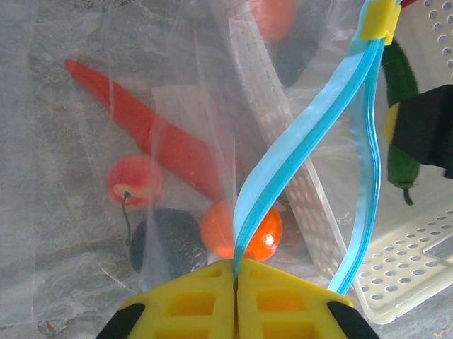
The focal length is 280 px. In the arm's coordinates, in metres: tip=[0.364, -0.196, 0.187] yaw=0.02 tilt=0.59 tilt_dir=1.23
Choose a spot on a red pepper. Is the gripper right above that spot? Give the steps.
Red pepper: at (182, 153)
Going straight down, the gripper lands at: (193, 225)
Offset right in the picture ≈ -0.010 m
Offset up in the picture ≈ 0.066 m
Picture right, in the arm's axes = (cos(yaw), sin(yaw)) = (cos(0.02), sin(0.02)) = (1.000, 0.020)
Picture up, in the arm's axes = (-sin(yaw), cos(yaw)) = (-0.020, 1.000)
Move = offset right × picture right + offset up × picture up = -0.010 × (1.000, 0.020) + 0.066 × (-0.020, 1.000) = (-0.011, 0.066) m
Target = tip + move = (0.364, -0.196) + (-0.011, 0.066) = (0.353, -0.130) m
Length of the move = √((-0.011)² + 0.066²) = 0.067 m
Lined up (within 0.02 m)? 0.067 ≥ 0.02, so no
